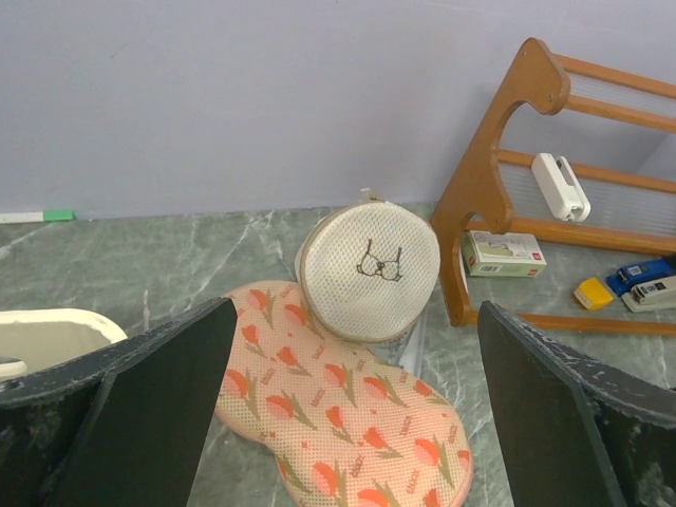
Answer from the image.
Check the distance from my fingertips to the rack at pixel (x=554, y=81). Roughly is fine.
15 inches
